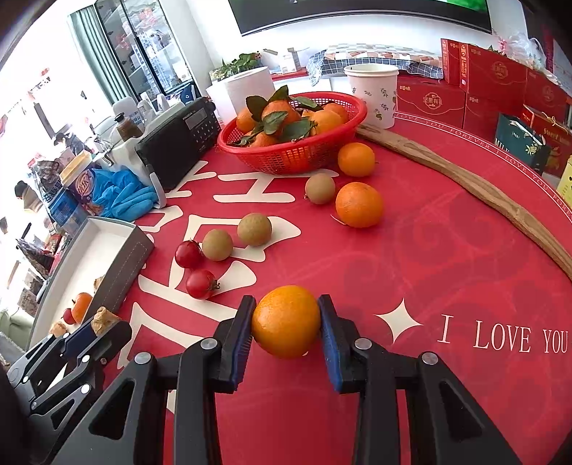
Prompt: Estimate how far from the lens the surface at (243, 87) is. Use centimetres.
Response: About 29.1 cm.

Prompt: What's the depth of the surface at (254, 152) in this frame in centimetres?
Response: About 18.5 cm.

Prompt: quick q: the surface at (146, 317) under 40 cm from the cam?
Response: Yes.

